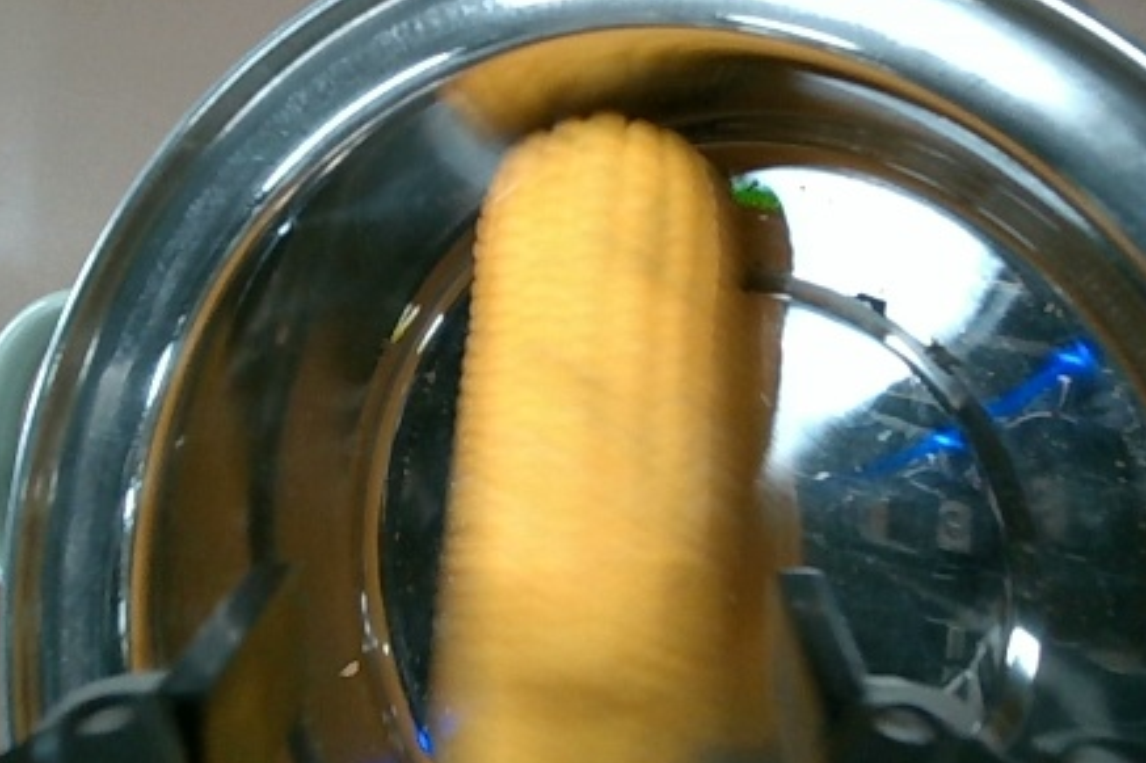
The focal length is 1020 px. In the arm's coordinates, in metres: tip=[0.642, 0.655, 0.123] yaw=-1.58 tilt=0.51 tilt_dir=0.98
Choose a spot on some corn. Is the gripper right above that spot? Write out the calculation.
Corn: pixel (604, 449)
Spot straight below the gripper: (582, 596)
Error right in the image ≈ 0.004 m
Error up in the image ≈ 0.025 m
Image right, in the arm's axes = (cos(yaw), sin(yaw)) = (cos(-1.58), sin(-1.58)) = (-0.009, -1.000)
Image up, in the arm's axes = (-sin(yaw), cos(yaw)) = (1.000, -0.009)
Move = error right · image right + error up · image up = 0.004 · (-0.009, -1.000) + 0.025 · (1.000, -0.009) = (0.025, -0.004) m
Target = tip + move = (0.642, 0.655) + (0.025, -0.004) = (0.667, 0.651) m
Length of the move = √(0.025² + (-0.004)²) = 0.025 m
Lined up (within 0.02 m)? 0.025 ≥ 0.02, so no
